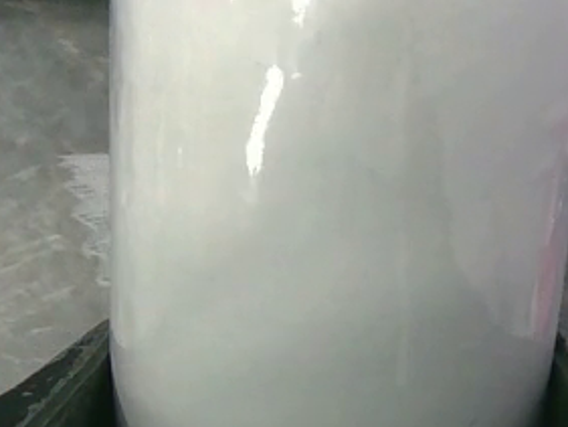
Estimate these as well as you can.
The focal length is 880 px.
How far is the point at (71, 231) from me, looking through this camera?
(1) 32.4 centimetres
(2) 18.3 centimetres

(1) 32.4 centimetres

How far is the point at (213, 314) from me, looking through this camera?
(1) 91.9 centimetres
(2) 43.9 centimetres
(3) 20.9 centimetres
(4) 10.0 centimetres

(4) 10.0 centimetres

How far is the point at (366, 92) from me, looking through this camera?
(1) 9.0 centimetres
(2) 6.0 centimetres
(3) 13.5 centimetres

(1) 9.0 centimetres

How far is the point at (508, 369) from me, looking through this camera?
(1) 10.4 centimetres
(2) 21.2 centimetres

(1) 10.4 centimetres

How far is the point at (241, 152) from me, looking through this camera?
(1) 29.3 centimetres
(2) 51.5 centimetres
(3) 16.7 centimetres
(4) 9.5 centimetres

(4) 9.5 centimetres

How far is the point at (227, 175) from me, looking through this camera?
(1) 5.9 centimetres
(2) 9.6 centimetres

(2) 9.6 centimetres

